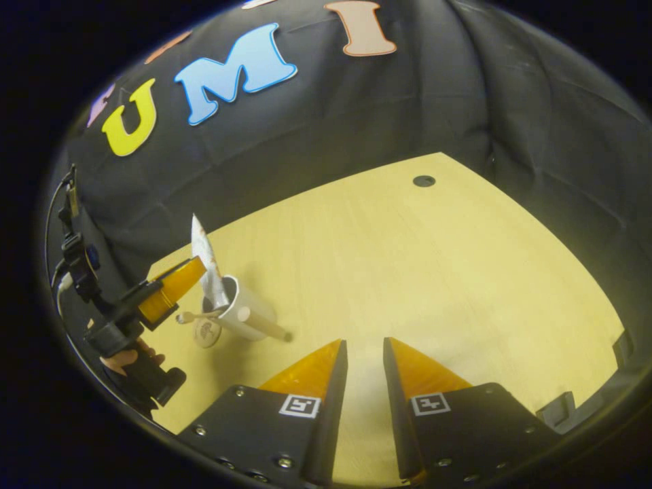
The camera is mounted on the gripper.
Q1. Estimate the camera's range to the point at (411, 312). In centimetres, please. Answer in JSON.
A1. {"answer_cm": 26.9}

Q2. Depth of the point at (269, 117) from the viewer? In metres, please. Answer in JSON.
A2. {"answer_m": 0.497}

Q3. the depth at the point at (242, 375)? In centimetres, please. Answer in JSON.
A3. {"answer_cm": 26.3}

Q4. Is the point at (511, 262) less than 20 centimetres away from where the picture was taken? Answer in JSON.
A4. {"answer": false}

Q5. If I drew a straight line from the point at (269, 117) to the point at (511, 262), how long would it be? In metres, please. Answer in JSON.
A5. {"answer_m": 0.651}

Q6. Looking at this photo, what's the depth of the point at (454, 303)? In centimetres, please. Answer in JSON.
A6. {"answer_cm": 25.5}

